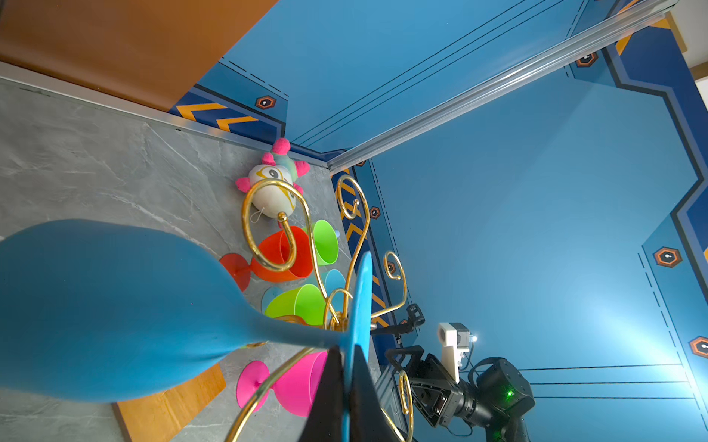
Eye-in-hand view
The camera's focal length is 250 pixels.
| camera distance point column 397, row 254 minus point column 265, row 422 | 45 cm |
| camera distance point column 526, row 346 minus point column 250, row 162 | 15 cm |
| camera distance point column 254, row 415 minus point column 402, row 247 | -45 cm |
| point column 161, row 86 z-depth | 41 cm |
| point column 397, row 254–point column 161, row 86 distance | 77 cm |
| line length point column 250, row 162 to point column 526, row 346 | 89 cm |
